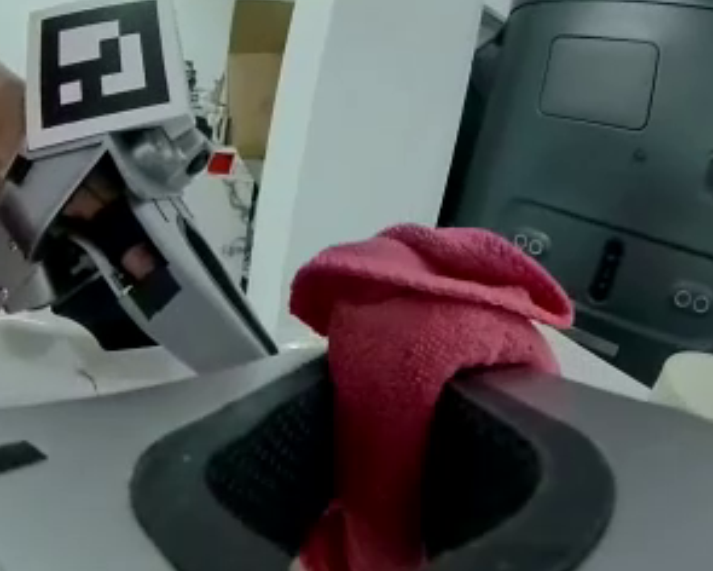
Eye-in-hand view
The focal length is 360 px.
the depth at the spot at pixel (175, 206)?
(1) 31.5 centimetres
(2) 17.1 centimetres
(2) 17.1 centimetres
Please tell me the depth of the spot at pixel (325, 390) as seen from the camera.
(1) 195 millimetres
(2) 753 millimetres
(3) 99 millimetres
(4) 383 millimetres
(3) 99 millimetres
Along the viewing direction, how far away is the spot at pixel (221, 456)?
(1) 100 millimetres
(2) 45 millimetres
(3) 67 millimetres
(3) 67 millimetres
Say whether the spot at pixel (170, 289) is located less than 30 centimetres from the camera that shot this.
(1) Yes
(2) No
(1) Yes
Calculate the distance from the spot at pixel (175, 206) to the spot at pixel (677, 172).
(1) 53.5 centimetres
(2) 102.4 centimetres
(1) 53.5 centimetres
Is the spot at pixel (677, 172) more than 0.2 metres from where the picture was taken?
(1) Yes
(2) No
(1) Yes
